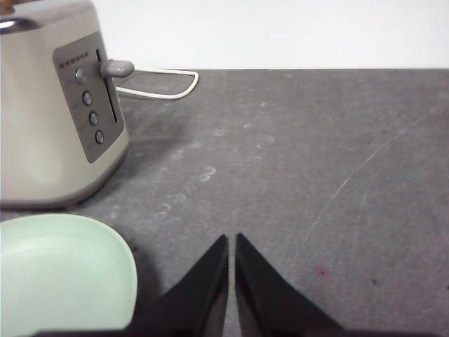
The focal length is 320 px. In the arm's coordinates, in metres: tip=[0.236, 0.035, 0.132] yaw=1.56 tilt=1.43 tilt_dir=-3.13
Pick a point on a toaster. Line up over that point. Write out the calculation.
Toaster: pixel (64, 143)
Spot straight below the gripper: below the image
Gap right in the image ≈ -0.155 m
Gap up in the image ≈ 0.170 m
Image right, in the arm's axes = (cos(yaw), sin(yaw)) = (cos(1.56), sin(1.56)) = (0.011, 1.000)
Image up, in the arm's axes = (-sin(yaw), cos(yaw)) = (-1.000, 0.011)
Move = gap right * image right + gap up * image up = -0.155 * (0.011, 1.000) + 0.170 * (-1.000, 0.011) = (-0.172, -0.153) m
New position = tip + move = (0.236, 0.035) + (-0.172, -0.153) = (0.064, -0.118) m
Distance to move = sqrt((-0.172)^2 + (-0.153)^2) = 0.230 m
Lined up before moving (within 0.02 m)? 0.230 >= 0.02, so no
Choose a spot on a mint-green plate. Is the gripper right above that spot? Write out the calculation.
Mint-green plate: pixel (69, 276)
Spot straight below the gripper: below the image
Gap right in the image ≈ -0.143 m
Gap up in the image ≈ 0.086 m
Image right, in the arm's axes = (cos(yaw), sin(yaw)) = (cos(1.56), sin(1.56)) = (0.011, 1.000)
Image up, in the arm's axes = (-sin(yaw), cos(yaw)) = (-1.000, 0.011)
Move = gap right * image right + gap up * image up = -0.143 * (0.011, 1.000) + 0.086 * (-1.000, 0.011) = (-0.088, -0.142) m
New position = tip + move = (0.236, 0.035) + (-0.088, -0.142) = (0.148, -0.107) m
Distance to move = sqrt((-0.088)^2 + (-0.142)^2) = 0.167 m
Lined up (within 0.02 m)? 0.167 >= 0.02, so no
